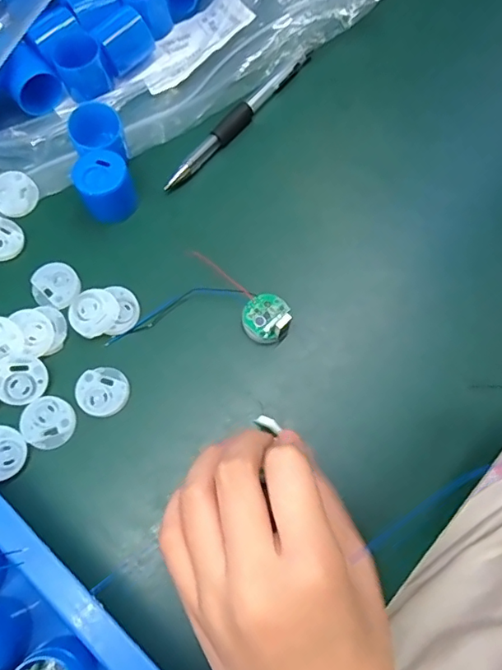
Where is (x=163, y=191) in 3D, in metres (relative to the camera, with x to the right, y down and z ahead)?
(-0.051, -0.084, 0.303)

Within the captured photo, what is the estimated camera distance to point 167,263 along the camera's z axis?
29.0 centimetres

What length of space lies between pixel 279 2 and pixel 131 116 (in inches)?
4.51

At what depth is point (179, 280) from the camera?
28.6 cm

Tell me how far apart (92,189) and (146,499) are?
16.4 centimetres

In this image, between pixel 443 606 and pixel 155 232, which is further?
pixel 443 606

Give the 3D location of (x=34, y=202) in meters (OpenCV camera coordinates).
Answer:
(-0.128, -0.078, 0.306)

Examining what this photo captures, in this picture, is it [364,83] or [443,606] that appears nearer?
[364,83]

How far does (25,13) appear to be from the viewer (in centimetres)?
27.6

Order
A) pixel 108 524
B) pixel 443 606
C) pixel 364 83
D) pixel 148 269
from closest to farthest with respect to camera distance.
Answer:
pixel 108 524
pixel 148 269
pixel 364 83
pixel 443 606

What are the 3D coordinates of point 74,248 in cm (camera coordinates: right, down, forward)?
(-10.2, -5.0, 29.8)

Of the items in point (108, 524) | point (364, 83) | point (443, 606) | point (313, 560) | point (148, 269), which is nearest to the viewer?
point (313, 560)

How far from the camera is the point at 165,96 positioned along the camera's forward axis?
0.327 meters

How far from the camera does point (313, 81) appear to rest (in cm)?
33.4

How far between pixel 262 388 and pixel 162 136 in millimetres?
169

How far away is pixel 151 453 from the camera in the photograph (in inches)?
10.28

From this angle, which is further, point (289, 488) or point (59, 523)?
point (59, 523)

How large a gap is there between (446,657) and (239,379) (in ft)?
0.890

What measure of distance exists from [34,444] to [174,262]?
0.120 meters

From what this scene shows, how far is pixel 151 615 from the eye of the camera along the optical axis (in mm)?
234

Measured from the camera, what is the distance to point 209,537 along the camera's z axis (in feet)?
0.637

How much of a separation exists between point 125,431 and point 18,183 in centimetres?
16.1

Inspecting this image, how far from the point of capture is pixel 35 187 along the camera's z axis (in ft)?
1.005
